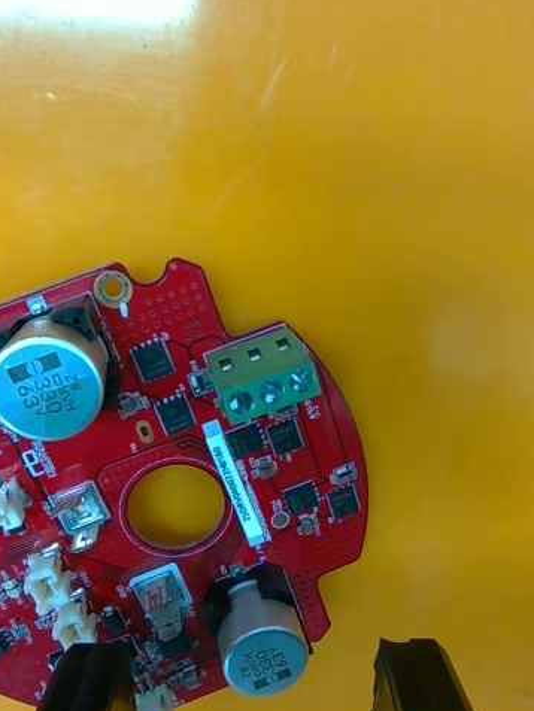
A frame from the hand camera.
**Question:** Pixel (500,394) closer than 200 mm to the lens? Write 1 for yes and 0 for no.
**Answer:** 1

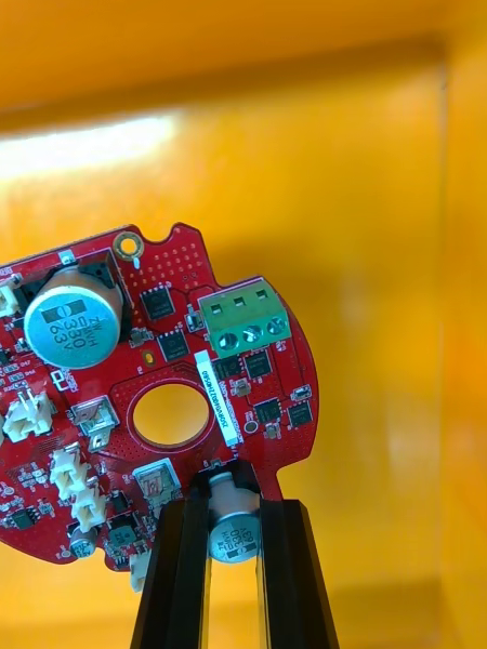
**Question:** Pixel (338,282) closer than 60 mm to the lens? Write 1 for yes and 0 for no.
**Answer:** 0

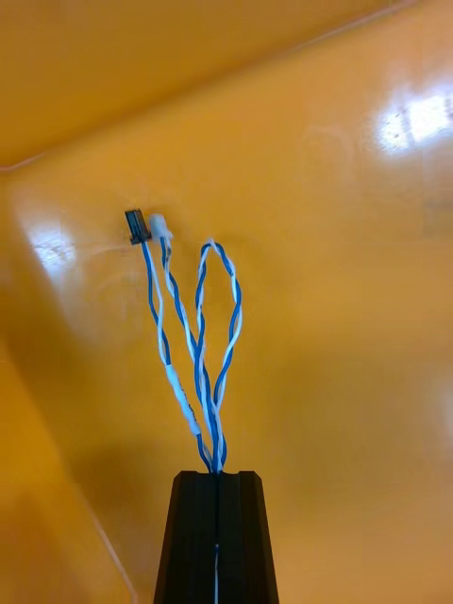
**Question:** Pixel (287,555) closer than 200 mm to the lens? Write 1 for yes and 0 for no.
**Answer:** 1

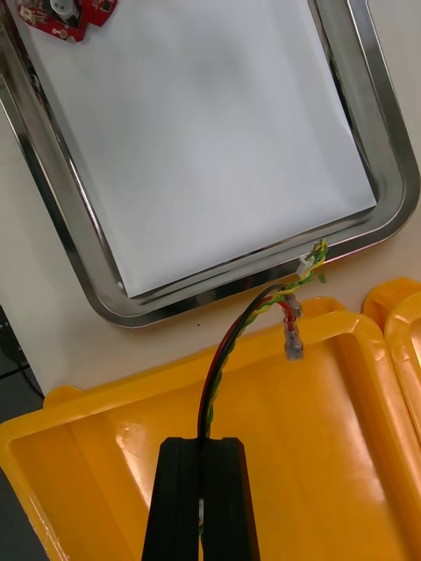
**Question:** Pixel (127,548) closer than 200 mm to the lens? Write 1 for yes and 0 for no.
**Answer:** 0

